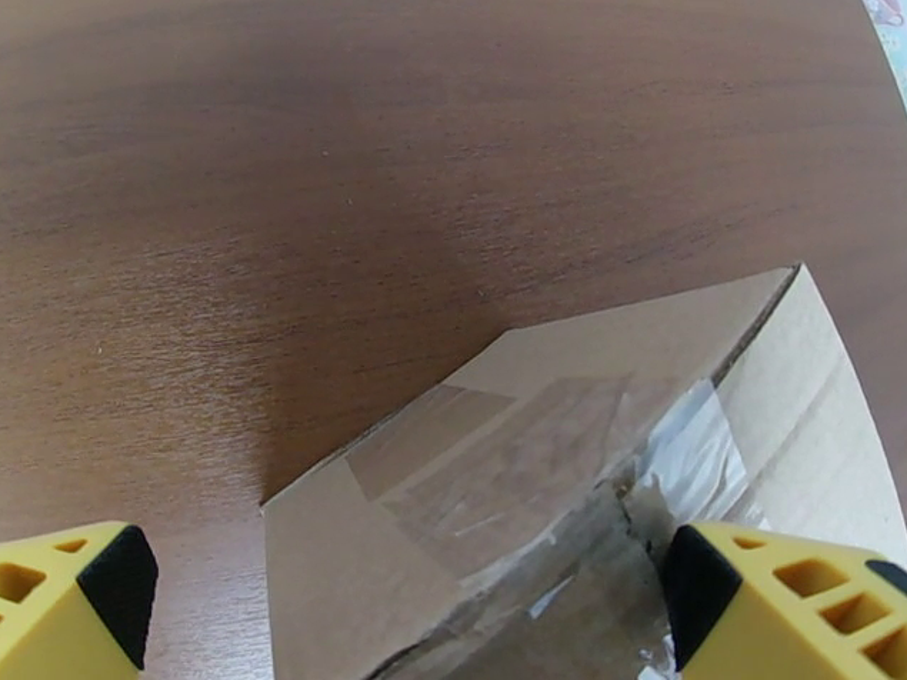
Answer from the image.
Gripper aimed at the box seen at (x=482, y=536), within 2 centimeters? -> Yes
